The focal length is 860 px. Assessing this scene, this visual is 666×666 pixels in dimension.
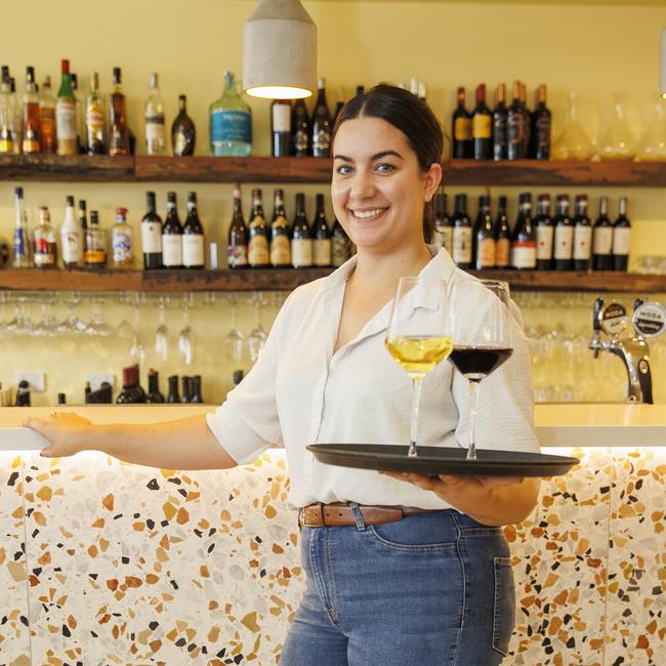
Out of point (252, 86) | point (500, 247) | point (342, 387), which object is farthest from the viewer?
point (500, 247)

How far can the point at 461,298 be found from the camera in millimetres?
1055

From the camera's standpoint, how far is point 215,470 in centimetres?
185

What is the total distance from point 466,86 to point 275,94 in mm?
1658

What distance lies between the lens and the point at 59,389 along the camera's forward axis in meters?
3.64

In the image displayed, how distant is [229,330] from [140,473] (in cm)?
186

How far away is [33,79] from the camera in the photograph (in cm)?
341

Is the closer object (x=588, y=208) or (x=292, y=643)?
(x=292, y=643)

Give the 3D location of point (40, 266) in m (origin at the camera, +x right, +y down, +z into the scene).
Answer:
(-1.17, -0.26, 3.43)

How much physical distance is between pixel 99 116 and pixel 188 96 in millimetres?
373

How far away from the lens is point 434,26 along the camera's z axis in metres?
3.61

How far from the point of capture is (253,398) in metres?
1.49

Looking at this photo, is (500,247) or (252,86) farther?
(500,247)

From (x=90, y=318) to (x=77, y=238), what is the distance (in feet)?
1.16

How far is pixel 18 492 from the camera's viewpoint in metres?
1.83

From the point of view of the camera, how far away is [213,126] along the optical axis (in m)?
3.41

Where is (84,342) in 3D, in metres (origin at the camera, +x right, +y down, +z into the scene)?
(-1.05, 0.04, 3.63)

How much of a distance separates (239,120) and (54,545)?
203 centimetres

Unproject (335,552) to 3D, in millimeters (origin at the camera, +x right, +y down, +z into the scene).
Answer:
(4, 321, 1258)

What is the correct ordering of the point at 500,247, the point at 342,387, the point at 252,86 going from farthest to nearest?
the point at 500,247 > the point at 252,86 > the point at 342,387

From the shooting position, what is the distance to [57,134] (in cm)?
339

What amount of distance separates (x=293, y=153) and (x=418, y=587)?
2.53m

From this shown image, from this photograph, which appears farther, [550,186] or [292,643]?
[550,186]
